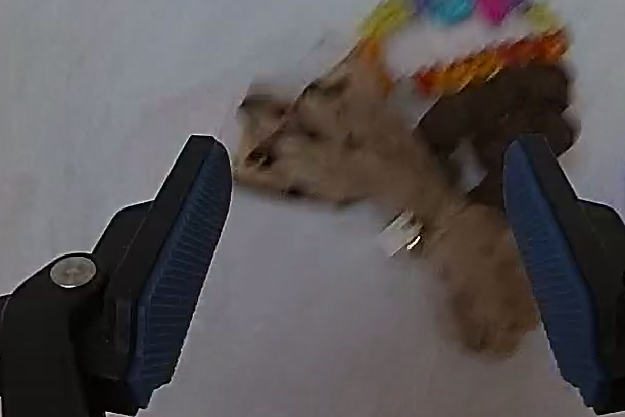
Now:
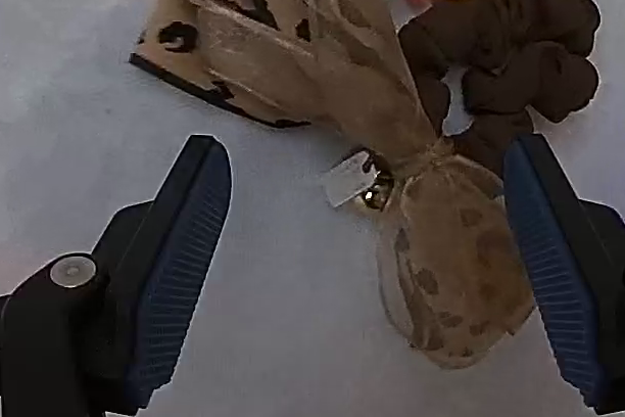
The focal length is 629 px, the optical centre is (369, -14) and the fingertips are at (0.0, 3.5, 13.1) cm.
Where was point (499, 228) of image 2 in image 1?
[509, 250]
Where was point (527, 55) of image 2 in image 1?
[516, 122]
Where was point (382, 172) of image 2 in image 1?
[423, 224]
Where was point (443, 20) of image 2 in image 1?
[445, 113]
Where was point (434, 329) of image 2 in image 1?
[475, 334]
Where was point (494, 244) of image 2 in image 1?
[508, 266]
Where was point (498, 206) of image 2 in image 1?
[506, 227]
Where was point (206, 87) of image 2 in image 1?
[286, 187]
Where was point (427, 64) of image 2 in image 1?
[440, 146]
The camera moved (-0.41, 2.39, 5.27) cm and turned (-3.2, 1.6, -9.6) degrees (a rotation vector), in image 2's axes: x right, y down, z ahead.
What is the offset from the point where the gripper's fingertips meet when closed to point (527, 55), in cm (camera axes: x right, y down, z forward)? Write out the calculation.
Same point in image 1: (516, 122)
Lens distortion: small
Without the rotation = (516, 122) rotated by (3.2, -1.6, 9.6) degrees = (475, 106)
Disparity in x = 475 - 527 = -52 px
Pixels from centre = 475 - 369 = 106 px
Depth = (focal length * move right - pixels from centre * move ahead) / disparity = (629 * (-0.41) - 106 * 5.27) / (-52) = (-257.89 - 558.62) / (-52) = -816.51 / (-52) = 15.7 cm
Right of the camera = (x - centre x) * depth / focal length = (527 - 369) * 15.7 / 629 = 3.9 cm
Down from the camera = (y - centre y) * depth / focal length = (55 - (-14)) * 15.7 / 629 = 1.7 cm
Offset = (right, down, depth) - fingertips = (3.9, 1.7, 15.7) - (0.0, 3.5, 13.1) = (3.9, -1.8, 2.6) cm
Would closing now pinch that exact spot? no
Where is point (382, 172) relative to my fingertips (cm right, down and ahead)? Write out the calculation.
Same point in image 1: (423, 224)
Lens distortion: too large to triangulate
Estimated depth ≈ 14.2 cm
Right of the camera = (x - centre x) * depth / focal length = (382 - 369) * 14.2 / 629 = 0.3 cm
Down from the camera = (y - centre y) * depth / focal length = (172 - (-14)) * 14.2 / 629 = 4.2 cm
Offset = (right, down, depth) - fingertips = (0.3, 4.2, 14.2) - (0.0, 3.5, 13.1) = (0.3, 0.7, 1.1) cm
Would closing now pinch that exact spot? maybe
